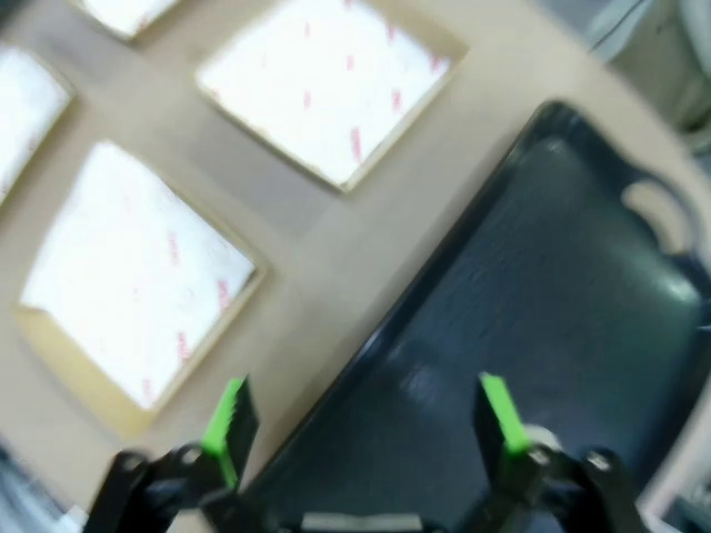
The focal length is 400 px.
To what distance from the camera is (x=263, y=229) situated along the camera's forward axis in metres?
0.249

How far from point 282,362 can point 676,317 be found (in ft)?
1.085

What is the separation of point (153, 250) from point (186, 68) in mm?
136

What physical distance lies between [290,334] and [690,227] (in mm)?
365

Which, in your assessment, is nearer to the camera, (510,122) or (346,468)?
(346,468)

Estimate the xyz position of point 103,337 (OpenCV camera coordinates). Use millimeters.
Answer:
(-174, 42, 233)

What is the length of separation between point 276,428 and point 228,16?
0.302 meters

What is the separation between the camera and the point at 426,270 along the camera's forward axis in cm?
23.4

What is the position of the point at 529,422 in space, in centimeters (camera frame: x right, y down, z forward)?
(12.0, 10.5, 25.7)

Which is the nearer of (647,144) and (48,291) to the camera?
(48,291)

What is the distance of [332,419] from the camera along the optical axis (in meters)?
0.243

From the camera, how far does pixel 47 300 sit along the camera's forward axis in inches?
9.00

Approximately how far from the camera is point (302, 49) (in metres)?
0.258

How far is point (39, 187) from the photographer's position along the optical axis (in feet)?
0.760

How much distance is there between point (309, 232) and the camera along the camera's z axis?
252 mm

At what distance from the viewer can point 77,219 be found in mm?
230

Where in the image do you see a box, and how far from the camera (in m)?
(128, 272), 0.237 m

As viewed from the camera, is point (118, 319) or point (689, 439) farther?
point (689, 439)
